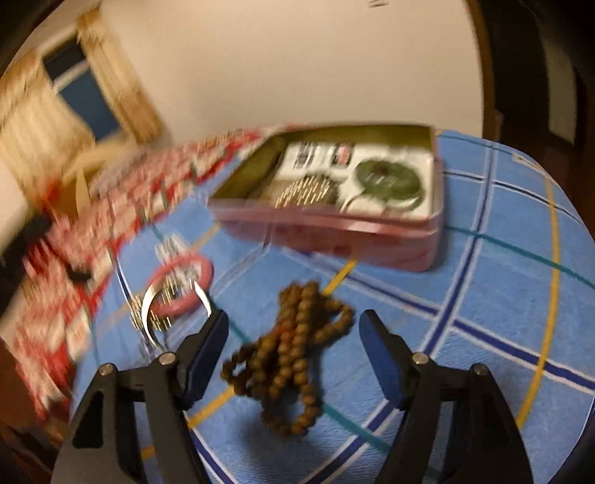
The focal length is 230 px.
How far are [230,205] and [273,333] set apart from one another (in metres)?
0.114

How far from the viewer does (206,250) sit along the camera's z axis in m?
0.232

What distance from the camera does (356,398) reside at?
0.324 feet

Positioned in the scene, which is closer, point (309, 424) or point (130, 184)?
point (309, 424)

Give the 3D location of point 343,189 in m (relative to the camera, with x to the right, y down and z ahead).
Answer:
(0.052, -0.064, 0.216)

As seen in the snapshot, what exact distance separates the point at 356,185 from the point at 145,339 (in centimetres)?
25.4

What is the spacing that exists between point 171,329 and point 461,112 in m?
1.327

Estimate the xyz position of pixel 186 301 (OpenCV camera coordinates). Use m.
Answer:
(-0.090, 0.041, 0.180)

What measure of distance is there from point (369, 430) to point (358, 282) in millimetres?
95

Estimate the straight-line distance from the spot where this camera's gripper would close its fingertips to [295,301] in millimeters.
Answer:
9

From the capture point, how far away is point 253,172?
25.6 cm

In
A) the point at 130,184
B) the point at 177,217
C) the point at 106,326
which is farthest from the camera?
the point at 130,184

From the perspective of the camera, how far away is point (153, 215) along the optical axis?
36.3 cm

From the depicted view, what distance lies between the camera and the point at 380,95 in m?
0.930

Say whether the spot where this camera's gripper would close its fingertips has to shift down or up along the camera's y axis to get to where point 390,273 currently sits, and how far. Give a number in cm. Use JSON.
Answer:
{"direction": "up", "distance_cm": 2.3}

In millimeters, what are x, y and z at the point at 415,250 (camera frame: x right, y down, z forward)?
(74, -2, 121)

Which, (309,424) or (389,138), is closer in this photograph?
(309,424)

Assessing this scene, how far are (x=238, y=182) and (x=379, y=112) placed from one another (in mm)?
1187

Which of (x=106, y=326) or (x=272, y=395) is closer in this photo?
(x=272, y=395)

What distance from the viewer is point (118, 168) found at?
4.308 ft

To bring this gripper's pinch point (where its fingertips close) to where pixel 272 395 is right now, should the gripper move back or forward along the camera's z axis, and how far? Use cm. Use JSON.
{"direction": "back", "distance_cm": 3.0}

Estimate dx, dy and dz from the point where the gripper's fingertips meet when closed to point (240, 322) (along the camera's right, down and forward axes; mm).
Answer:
(-37, 13, 29)

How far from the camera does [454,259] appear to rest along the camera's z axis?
12.8cm

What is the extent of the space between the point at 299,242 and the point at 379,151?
15.1 cm

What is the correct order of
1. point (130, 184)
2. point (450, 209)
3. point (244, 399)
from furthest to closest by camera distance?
point (130, 184) > point (450, 209) > point (244, 399)

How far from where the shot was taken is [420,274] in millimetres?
133

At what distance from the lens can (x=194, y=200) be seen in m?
0.299
